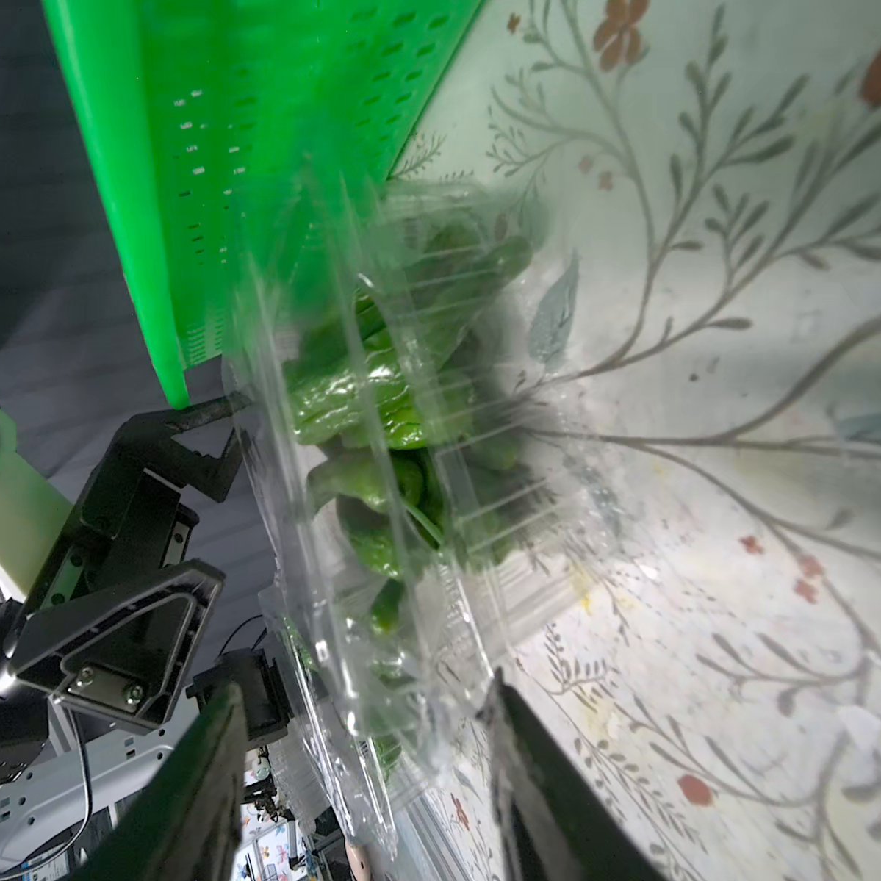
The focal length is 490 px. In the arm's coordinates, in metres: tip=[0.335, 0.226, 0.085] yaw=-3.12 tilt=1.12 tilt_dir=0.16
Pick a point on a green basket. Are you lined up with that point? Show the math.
Green basket: at (209, 84)
Where the gripper would land, going straight down: (660, 566)
Gap right in the image ≈ -0.078 m
Gap up in the image ≈ 0.094 m
Image right, in the arm's axes = (cos(yaw), sin(yaw)) = (cos(-3.12), sin(-3.12)) = (-1.000, -0.022)
Image up, in the arm's axes = (-sin(yaw), cos(yaw)) = (0.022, -1.000)
Move = gap right × image right + gap up × image up = -0.078 × (-1.000, -0.022) + 0.094 × (0.022, -1.000) = (0.080, -0.092) m
Goal = tip + move = (0.335, 0.226) + (0.080, -0.092) = (0.415, 0.134) m
Distance to move = √(0.080² + (-0.092)²) = 0.122 m
Lined up (within 0.02 m)? 0.122 ≥ 0.02, so no
